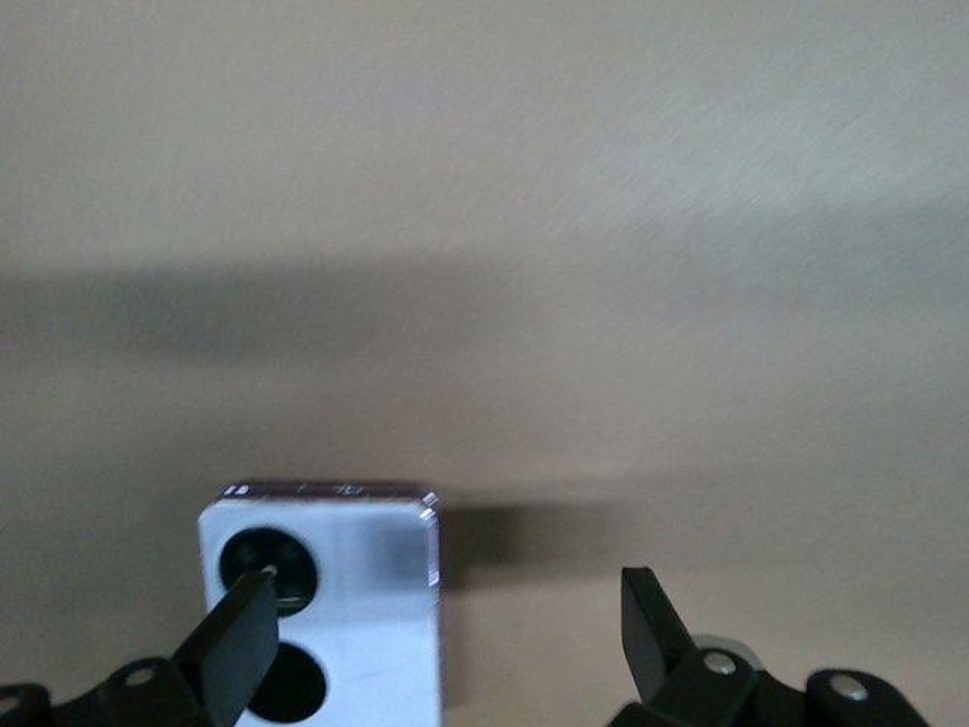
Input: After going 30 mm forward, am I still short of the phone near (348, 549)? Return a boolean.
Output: False
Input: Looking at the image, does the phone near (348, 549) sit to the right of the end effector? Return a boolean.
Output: False
